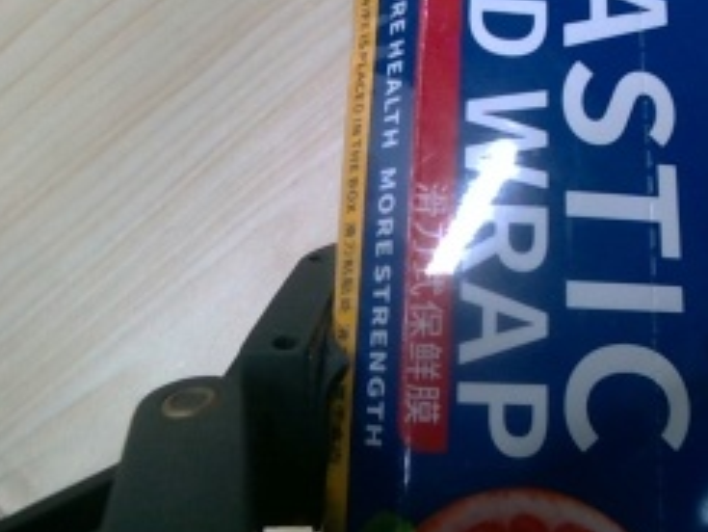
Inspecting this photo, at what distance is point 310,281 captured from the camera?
9.0 cm

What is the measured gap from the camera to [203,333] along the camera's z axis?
0.22 metres

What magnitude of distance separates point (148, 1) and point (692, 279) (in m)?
0.21

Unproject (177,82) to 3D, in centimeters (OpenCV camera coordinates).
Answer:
(-6.0, -6.4, 22.6)

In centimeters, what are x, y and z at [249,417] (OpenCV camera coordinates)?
(-1.1, 1.6, 7.1)

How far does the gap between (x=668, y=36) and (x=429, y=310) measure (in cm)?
5.0

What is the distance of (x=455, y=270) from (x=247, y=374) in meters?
0.03

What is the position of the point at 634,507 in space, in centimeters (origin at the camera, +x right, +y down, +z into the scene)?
(3.1, 2.7, 6.6)

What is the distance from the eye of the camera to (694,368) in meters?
0.07

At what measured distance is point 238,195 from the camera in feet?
0.73

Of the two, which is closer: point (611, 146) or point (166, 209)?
point (611, 146)

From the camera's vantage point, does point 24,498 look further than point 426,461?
Yes

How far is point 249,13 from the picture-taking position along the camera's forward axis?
22.5 cm

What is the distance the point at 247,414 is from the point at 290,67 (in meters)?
0.17

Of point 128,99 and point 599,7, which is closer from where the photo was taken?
point 599,7

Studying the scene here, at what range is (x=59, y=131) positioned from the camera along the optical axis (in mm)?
228

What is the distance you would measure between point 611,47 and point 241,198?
16.0 centimetres

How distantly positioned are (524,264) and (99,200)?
0.611ft

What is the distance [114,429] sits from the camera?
0.22 metres

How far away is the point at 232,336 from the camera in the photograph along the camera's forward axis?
220 mm

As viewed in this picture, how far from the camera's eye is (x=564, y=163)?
0.08 meters
